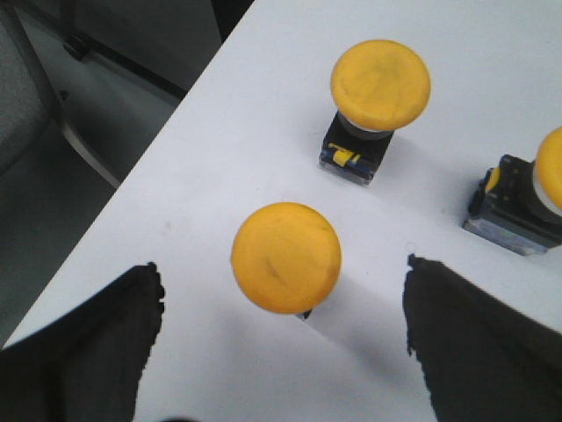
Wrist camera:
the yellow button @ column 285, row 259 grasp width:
3.7 centimeters
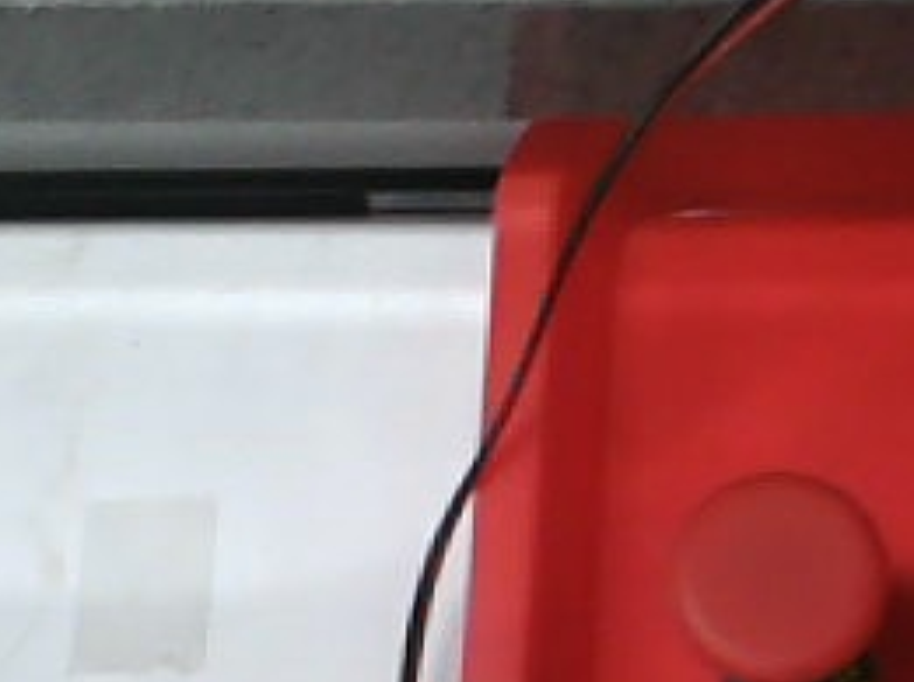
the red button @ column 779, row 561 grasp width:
3.5 centimeters
